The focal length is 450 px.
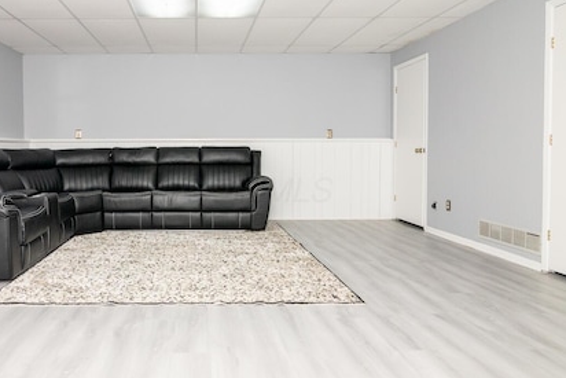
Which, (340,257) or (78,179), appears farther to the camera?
(78,179)

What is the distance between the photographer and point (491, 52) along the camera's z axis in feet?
14.5

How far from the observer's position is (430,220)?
18.4 feet

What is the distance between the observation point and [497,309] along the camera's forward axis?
2.79 meters

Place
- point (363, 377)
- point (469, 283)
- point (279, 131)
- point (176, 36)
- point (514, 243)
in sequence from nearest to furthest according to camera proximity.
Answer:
point (363, 377), point (469, 283), point (514, 243), point (176, 36), point (279, 131)

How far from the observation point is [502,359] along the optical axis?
211 cm

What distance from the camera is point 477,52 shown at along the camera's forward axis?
4.65 m

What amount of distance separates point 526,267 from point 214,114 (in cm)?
423

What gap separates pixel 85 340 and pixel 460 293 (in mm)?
2338

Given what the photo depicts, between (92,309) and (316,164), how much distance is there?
441cm

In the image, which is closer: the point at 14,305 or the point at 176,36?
the point at 14,305

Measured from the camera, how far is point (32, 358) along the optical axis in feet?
6.35

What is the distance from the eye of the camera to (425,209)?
5.72 metres

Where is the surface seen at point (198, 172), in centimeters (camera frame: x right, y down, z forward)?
(-110, -21, 579)

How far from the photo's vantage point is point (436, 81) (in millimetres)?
5450

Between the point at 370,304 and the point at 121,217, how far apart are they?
137 inches

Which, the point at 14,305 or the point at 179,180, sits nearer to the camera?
the point at 14,305

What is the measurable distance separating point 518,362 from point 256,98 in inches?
198

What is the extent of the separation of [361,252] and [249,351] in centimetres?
247

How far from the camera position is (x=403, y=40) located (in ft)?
19.1

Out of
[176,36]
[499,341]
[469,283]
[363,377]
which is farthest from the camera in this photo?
[176,36]

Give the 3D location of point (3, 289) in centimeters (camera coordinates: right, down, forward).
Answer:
(-186, 67, 287)

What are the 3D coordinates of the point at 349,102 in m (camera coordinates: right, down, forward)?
(0.94, -1.24, 6.62)
